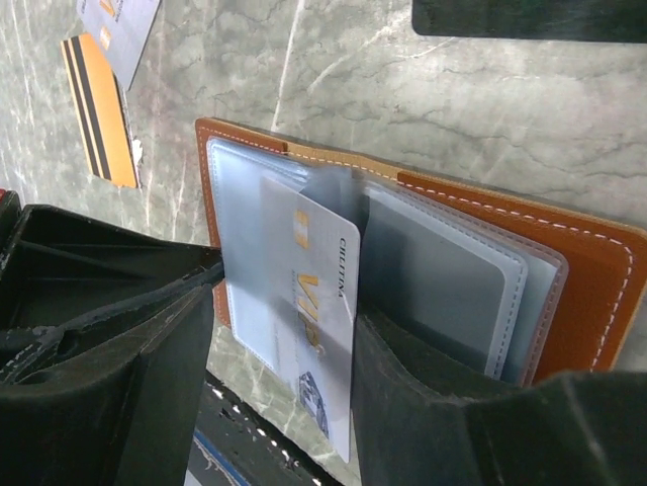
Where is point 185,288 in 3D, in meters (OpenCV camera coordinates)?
(-0.055, 0.018, 0.171)

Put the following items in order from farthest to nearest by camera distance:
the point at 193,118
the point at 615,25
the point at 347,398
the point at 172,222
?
1. the point at 172,222
2. the point at 193,118
3. the point at 347,398
4. the point at 615,25

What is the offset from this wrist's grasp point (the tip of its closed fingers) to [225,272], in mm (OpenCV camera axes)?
(-26, -5, 39)

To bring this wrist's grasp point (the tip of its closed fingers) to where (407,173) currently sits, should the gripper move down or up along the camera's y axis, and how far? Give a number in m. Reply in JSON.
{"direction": "up", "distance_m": 0.037}

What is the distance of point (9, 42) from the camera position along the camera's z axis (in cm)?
33.8

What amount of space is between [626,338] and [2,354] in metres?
0.16

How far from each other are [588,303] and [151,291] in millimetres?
140

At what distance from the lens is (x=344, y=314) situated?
0.13 metres

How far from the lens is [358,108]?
0.13m

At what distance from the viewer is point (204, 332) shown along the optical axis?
13.1 centimetres

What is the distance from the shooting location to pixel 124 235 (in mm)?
177

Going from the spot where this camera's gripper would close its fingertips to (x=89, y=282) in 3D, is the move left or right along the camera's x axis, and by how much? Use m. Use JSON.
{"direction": "left", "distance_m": 0.072}

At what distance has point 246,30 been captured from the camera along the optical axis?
0.491 feet

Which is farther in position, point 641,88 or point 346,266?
point 346,266

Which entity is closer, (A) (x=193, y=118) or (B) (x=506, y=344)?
(B) (x=506, y=344)

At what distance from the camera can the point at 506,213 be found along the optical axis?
0.10m

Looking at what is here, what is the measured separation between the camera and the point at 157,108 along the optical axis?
20.8 centimetres

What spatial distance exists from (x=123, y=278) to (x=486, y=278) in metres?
0.13

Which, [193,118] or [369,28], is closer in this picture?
[369,28]

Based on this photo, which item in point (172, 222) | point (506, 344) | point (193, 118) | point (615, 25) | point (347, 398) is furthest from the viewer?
point (172, 222)

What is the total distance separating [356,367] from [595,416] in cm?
8.5

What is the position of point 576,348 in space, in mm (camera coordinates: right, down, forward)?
(58, 24, 104)

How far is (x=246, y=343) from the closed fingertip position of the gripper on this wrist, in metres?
0.06

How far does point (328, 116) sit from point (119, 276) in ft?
0.32

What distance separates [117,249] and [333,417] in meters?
0.11

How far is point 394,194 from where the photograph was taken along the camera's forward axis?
11.9 cm

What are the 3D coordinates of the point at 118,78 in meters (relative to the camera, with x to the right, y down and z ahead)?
(-0.108, -0.087, 0.223)
